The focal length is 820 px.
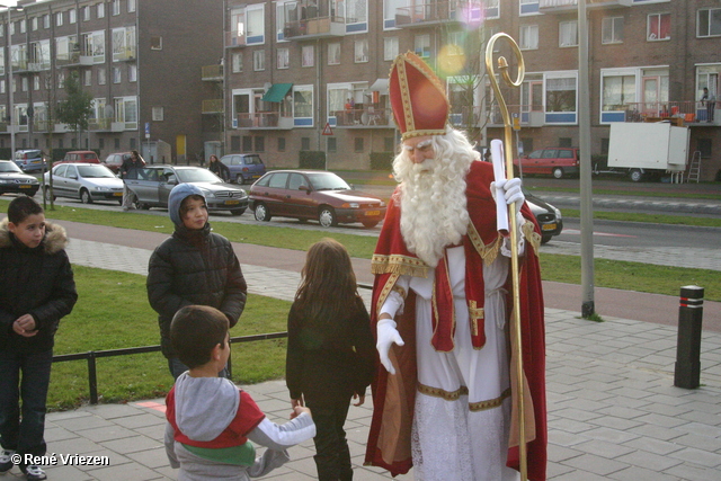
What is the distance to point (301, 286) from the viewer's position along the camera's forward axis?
14.6 feet

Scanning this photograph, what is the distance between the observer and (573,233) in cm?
2120

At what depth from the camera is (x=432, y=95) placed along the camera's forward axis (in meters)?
4.11

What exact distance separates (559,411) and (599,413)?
0.31 metres

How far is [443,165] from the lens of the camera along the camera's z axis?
160 inches

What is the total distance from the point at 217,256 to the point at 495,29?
43.4 meters

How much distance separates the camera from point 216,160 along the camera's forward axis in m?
38.1

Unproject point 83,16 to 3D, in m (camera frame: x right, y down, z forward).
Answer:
(-25.15, -20.39, 74.12)

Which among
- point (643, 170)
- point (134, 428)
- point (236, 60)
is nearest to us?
point (134, 428)

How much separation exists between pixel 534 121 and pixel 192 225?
44190 millimetres

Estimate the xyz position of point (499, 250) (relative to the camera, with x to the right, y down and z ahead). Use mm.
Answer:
(664, 48, 3891)

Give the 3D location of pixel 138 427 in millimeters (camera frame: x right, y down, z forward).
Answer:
(-1591, 1337, 5828)

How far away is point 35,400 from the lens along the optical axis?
4812mm

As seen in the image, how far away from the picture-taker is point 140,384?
6.79m

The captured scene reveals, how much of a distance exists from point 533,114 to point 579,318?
38431 millimetres

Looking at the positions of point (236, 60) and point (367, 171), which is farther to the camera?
point (236, 60)

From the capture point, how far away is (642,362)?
8.12 m

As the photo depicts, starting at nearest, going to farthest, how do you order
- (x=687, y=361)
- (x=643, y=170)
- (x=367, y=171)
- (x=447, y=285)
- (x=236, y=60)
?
1. (x=447, y=285)
2. (x=687, y=361)
3. (x=643, y=170)
4. (x=367, y=171)
5. (x=236, y=60)

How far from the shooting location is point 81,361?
24.8ft

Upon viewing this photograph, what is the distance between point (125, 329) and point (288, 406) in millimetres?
2964

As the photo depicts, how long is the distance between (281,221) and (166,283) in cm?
1917

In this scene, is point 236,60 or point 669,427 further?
point 236,60

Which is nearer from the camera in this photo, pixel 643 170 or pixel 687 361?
pixel 687 361
